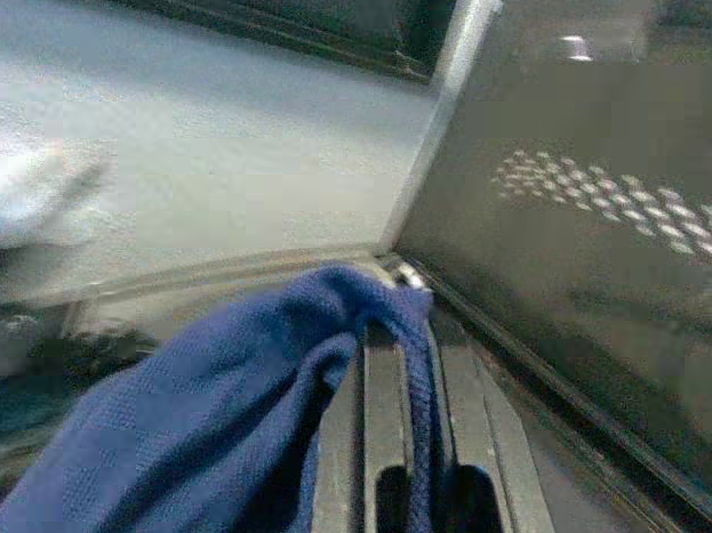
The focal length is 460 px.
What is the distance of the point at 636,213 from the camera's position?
0.29 meters

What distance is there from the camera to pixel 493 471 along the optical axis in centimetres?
6.5

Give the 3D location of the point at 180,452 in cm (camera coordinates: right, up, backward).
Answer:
(-3.4, -3.6, -9.1)

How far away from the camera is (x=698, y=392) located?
26.5cm

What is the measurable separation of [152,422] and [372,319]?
48 mm

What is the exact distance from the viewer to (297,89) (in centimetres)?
46.9

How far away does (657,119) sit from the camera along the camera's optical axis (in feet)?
0.91

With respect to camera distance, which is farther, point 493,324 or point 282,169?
point 282,169

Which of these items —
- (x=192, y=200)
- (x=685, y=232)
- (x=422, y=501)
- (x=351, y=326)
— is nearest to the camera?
(x=422, y=501)

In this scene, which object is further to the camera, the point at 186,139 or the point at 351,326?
the point at 186,139

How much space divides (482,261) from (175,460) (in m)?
0.32

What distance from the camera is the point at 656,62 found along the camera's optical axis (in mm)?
278

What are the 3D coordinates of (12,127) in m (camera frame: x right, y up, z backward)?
(-0.267, 0.108, -0.358)

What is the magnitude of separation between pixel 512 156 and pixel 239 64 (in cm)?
26.0

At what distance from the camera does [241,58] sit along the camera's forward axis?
0.42m

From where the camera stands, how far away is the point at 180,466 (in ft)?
0.30

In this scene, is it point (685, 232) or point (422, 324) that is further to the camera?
point (685, 232)

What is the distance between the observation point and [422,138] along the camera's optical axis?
1.920 ft

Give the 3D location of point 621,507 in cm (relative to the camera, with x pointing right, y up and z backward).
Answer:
(15.4, -14.0, -27.0)

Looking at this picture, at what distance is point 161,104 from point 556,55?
32.5cm

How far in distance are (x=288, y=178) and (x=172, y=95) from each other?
149 mm

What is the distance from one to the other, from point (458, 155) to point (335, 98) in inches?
6.83

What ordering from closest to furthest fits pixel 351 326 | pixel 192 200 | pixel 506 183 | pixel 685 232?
pixel 351 326 → pixel 685 232 → pixel 506 183 → pixel 192 200
